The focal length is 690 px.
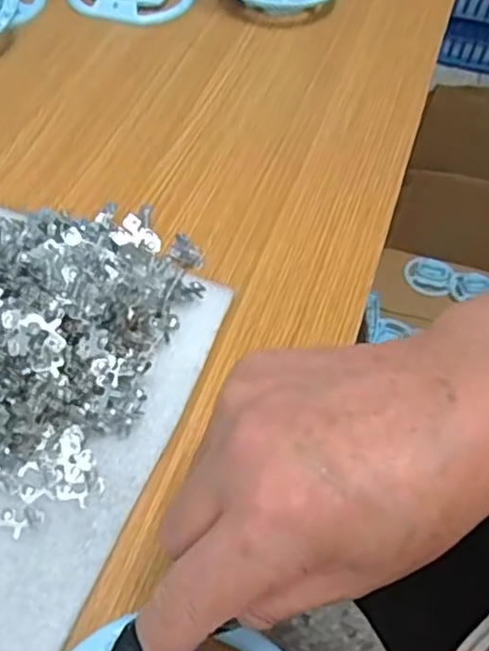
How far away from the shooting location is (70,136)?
0.475 m

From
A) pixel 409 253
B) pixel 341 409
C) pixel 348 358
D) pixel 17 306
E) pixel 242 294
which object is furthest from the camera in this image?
pixel 409 253

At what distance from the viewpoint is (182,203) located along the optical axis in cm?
43.4

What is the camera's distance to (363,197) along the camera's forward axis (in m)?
0.457

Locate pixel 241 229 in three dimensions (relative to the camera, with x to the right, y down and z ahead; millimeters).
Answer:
(-3, -57, 424)

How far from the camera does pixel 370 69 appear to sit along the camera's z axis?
1.815 feet

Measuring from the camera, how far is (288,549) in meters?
0.191

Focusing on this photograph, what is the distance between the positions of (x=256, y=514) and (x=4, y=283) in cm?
18.2

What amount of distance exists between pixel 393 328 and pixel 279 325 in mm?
1042

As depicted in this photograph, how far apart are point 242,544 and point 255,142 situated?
35.2 centimetres

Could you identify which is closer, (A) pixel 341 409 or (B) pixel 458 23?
(A) pixel 341 409

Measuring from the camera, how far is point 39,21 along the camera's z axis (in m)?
0.559

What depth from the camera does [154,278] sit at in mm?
368

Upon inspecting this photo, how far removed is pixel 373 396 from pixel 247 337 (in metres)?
0.157

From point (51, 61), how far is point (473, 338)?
42.4 centimetres

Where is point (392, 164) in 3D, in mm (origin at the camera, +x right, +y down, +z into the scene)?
(99, -108, 491)

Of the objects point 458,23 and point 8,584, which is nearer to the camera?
point 8,584

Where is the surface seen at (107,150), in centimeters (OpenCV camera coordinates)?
(-9.3, -11.7, 46.7)

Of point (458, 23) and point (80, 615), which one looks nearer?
point (80, 615)

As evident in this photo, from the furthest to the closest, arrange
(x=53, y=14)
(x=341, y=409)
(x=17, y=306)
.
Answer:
1. (x=53, y=14)
2. (x=17, y=306)
3. (x=341, y=409)

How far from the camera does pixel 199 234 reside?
41.7 cm

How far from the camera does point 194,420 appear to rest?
331 millimetres

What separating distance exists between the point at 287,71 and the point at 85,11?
17.2 cm
